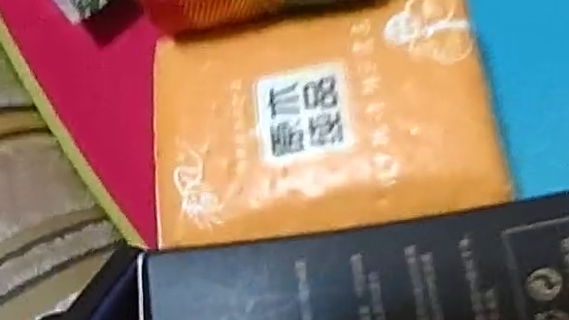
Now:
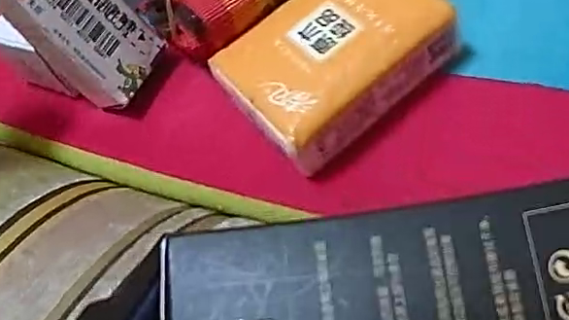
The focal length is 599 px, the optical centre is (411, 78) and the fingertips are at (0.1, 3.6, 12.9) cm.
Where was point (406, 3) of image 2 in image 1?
[442, 141]
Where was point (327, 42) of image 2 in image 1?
[293, 138]
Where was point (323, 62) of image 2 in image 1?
[266, 168]
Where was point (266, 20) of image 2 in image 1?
[250, 35]
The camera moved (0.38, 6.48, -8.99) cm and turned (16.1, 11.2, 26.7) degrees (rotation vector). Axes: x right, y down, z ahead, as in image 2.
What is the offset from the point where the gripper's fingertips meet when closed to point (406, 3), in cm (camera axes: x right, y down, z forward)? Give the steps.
Match in image 1: (442, 141)
Lens distortion: small
Corrected for the turn = (442, 141) rotated by (-16.1, -11.2, -26.7) degrees = (394, 321)
Shift in y = 321 - 3 = 318 px
Pixels from centre = 321 - 78 = 243 px
Depth = (focal length * move down - pixels from centre * move ahead) / shift = (599 * 6.48 - 243 * (-8.99)) / 318 = (3881.52 - (-2184.57)) / 318 = 6066.09 / 318 = 19.1 cm
Right of the camera = (x - centre x) * depth / focal length = (406 - 411) * 19.1 / 599 = -0.2 cm
Down from the camera = (y - centre y) * depth / focal length = (3 - 78) * 19.1 / 599 = -2.4 cm
From the fingertips = (right, down, depth) - fingertips = (-0.2, -2.4, 19.1) - (0.1, 3.6, 12.9) = (-0.3, -6.0, 6.2) cm
Between the fingers? no
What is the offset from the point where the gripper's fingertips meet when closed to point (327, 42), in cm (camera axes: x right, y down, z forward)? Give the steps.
Match in image 1: (293, 138)
Lens distortion: small
Corrected for the turn = (293, 138) rotated by (-16.1, -11.2, -26.7) degrees = (241, 406)
Shift in y = 406 - 42 = 364 px
Pixels from centre = 406 - 78 = 328 px
Depth = (focal length * move down - pixels from centre * move ahead) / shift = (599 * 6.48 - 328 * (-8.99)) / 364 = (3881.52 - (-2948.72)) / 364 = 6830.24 / 364 = 18.8 cm
Right of the camera = (x - centre x) * depth / focal length = (327 - 411) * 18.8 / 599 = -2.6 cm
Down from the camera = (y - centre y) * depth / focal length = (42 - 78) * 18.8 / 599 = -1.1 cm
From the fingertips = (right, down, depth) - fingertips = (-2.6, -1.1, 18.8) - (0.1, 3.6, 12.9) = (-2.7, -4.7, 5.9) cm
Between the fingers? no
